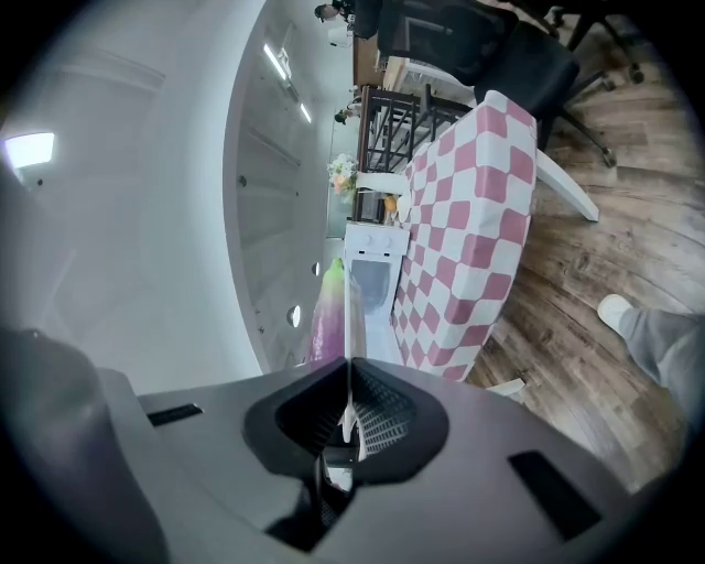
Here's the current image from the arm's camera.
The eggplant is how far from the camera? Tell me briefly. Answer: I'd estimate 12.5 centimeters.
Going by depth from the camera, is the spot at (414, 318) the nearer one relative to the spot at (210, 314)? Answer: Yep.
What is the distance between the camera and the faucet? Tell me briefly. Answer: This image doesn't seem to have a faucet in it.
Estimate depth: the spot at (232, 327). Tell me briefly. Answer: I'd say 171.5 centimeters.
